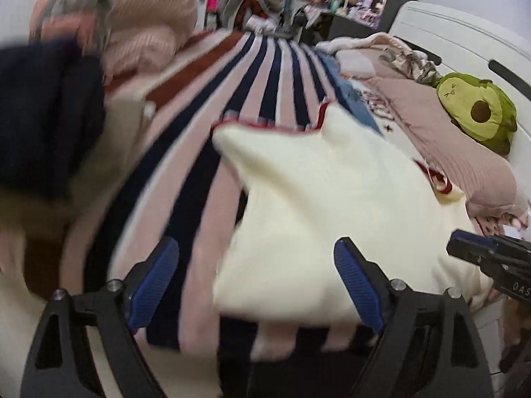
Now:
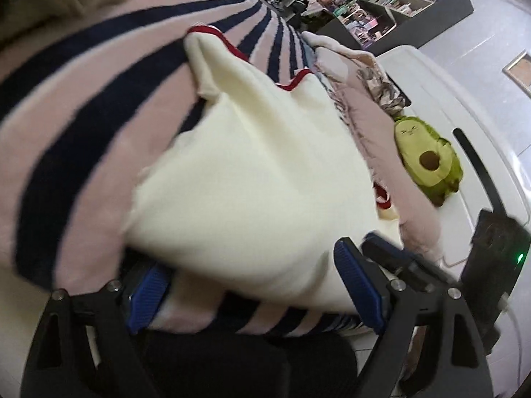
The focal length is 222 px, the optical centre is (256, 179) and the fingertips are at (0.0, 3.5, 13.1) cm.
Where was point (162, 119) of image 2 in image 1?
[221, 221]
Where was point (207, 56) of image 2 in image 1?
[234, 149]
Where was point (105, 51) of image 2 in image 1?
[157, 183]
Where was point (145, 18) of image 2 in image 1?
[172, 132]
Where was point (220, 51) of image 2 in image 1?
[241, 140]
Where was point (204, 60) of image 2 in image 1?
[233, 153]
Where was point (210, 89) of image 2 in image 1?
[246, 181]
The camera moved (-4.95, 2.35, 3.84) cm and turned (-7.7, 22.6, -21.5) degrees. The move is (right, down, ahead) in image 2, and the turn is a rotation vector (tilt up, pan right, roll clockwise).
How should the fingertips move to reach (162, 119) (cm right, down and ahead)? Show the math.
Same point in image 1: (221, 221)
Lens distortion: too large to triangulate
Depth ≈ 13.1 cm
Right of the camera ≈ -6.1 cm
Down from the camera ≈ -3.9 cm
Offset = (right, down, depth) - fingertips = (-6.1, -3.9, 13.1) - (0.0, 3.5, 13.1) = (-6.1, -7.4, 0.0) cm
Is that point where the fingertips would close? no
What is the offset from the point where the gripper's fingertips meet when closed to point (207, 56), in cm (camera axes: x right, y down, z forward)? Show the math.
Same point in image 1: (234, 149)
Lens distortion: too large to triangulate
Depth ≈ 18.6 cm
Right of the camera ≈ -4.7 cm
Down from the camera ≈ -11.8 cm
Offset = (right, down, depth) - fingertips = (-4.7, -11.8, 18.6) - (0.0, 3.5, 13.1) = (-4.7, -15.3, 5.5) cm
Is that point where the fingertips would close? no
